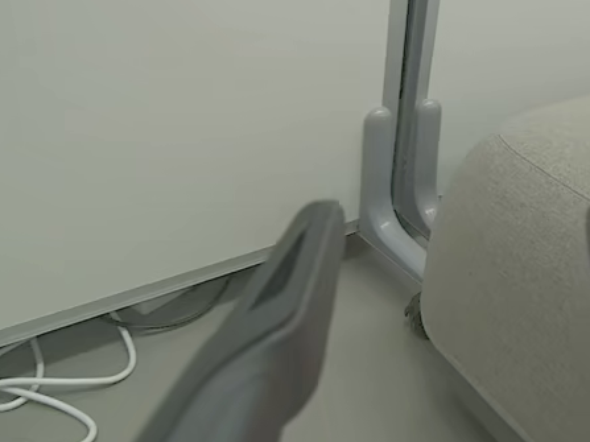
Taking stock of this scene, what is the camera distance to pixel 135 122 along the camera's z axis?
0.684m

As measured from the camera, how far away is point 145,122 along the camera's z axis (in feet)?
2.259

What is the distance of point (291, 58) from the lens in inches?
28.38

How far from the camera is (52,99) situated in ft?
2.108

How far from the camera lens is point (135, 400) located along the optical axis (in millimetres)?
757

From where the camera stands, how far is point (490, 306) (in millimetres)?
526

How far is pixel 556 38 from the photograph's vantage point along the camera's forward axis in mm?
888

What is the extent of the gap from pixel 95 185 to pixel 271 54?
0.214 metres

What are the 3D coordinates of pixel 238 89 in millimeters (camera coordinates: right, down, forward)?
(-57, -139, 714)

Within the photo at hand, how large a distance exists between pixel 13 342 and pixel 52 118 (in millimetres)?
243

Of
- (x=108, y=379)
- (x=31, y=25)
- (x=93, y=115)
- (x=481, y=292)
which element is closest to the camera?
(x=481, y=292)

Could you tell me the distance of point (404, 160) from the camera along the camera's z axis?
0.873 m

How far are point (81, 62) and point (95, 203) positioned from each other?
0.145m

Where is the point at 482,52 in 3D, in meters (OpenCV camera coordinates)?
(0.248, -0.230, 0.838)

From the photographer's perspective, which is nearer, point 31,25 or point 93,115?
point 31,25

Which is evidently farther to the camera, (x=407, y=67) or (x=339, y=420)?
(x=407, y=67)

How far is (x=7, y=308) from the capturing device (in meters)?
0.728

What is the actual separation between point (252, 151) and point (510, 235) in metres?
0.353

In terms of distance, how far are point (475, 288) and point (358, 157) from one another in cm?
33.4

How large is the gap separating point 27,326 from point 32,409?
0.084 m

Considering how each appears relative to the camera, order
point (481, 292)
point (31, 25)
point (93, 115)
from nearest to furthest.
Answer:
point (481, 292) < point (31, 25) < point (93, 115)

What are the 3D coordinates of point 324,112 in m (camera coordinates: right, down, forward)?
(0.034, -0.128, 0.776)
